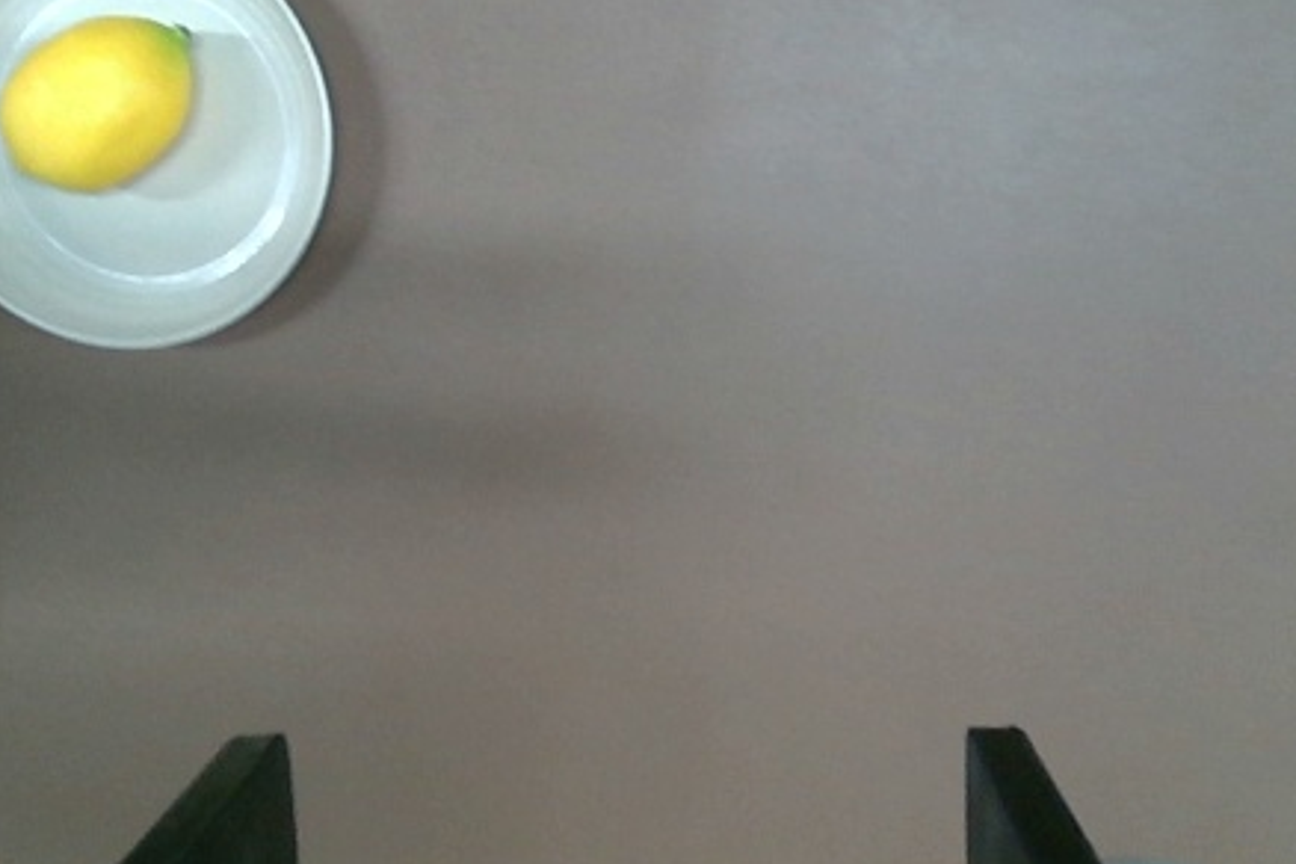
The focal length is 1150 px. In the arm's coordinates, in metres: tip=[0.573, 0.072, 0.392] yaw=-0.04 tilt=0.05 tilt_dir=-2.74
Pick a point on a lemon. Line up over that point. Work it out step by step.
Lemon: at (93, 105)
Where the gripper would land: (714, 345)
Gap right in the picture: about -0.266 m
Gap up in the picture: about 0.112 m
Picture right, in the arm's axes = (cos(yaw), sin(yaw)) = (cos(-0.04), sin(-0.04)) = (0.999, -0.040)
Picture up, in the arm's axes = (-sin(yaw), cos(yaw)) = (0.040, 0.999)
Move = gap right * picture right + gap up * picture up = -0.266 * (0.999, -0.040) + 0.112 * (0.040, 0.999) = (-0.261, 0.123) m
New position = tip + move = (0.573, 0.072) + (-0.261, 0.123) = (0.312, 0.195) m
Distance to move = sqrt((-0.261)^2 + 0.123^2) = 0.289 m
Lined up before moving (within 0.02 m)? 0.289 >= 0.02, so no
